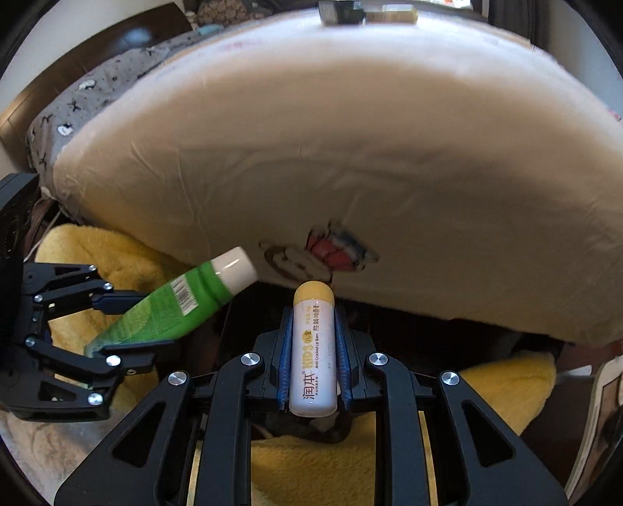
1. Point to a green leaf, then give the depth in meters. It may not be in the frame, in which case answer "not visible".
not visible
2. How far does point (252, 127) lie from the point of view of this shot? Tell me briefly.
Roughly 0.126 m from the viewpoint.
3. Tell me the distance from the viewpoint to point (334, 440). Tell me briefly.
Estimated at 0.217 m.
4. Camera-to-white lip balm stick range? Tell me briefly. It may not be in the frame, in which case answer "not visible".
Somewhere near 0.091 m.
